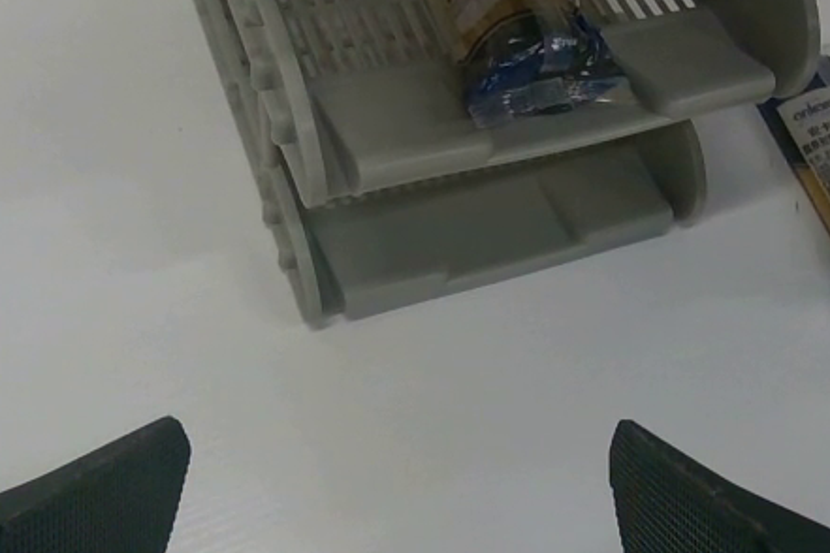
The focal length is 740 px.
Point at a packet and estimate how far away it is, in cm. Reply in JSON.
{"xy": [529, 53], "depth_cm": 31.4}
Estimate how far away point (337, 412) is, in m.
0.372
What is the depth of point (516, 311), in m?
0.411
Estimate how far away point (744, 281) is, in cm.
44.2
